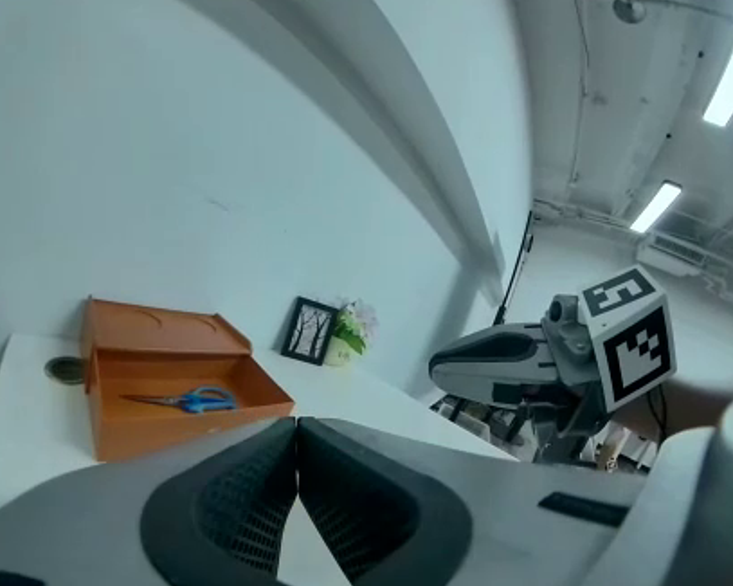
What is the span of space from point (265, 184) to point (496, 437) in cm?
400.5

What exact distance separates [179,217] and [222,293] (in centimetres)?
19.0

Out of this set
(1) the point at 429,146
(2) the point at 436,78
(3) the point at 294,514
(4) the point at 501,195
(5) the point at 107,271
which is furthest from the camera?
(4) the point at 501,195

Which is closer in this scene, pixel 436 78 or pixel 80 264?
pixel 80 264

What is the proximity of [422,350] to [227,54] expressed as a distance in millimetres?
1820

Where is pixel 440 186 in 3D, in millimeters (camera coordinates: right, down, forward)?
(355, -488, 1244)

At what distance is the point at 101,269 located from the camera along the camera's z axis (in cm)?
31.2

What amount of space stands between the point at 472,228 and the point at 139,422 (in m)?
1.767

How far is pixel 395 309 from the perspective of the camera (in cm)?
126.8

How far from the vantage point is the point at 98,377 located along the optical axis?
19.6 centimetres

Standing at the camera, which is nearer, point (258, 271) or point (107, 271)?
point (107, 271)

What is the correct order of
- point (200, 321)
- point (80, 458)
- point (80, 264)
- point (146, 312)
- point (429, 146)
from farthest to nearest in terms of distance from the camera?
point (429, 146) > point (200, 321) > point (146, 312) > point (80, 264) > point (80, 458)

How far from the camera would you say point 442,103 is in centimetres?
71.4

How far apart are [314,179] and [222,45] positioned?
1.184 feet

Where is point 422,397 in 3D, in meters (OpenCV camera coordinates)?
(0.522, 0.932, 2.425)

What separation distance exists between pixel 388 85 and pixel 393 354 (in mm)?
1200

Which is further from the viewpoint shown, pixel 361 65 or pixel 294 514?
pixel 361 65

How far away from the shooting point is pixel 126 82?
247 mm

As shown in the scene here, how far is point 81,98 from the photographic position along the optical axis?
0.664 ft

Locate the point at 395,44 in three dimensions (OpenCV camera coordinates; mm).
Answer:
(96, -557, 500)

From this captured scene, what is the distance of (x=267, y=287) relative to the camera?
2.060 ft

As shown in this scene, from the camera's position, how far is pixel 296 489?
0.097 m

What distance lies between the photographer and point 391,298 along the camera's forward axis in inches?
47.49
